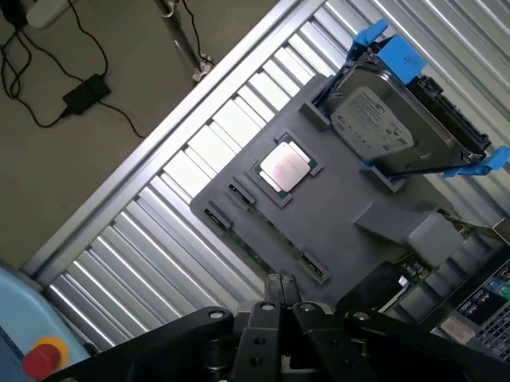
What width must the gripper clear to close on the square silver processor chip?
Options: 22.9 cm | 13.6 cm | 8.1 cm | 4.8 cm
4.8 cm
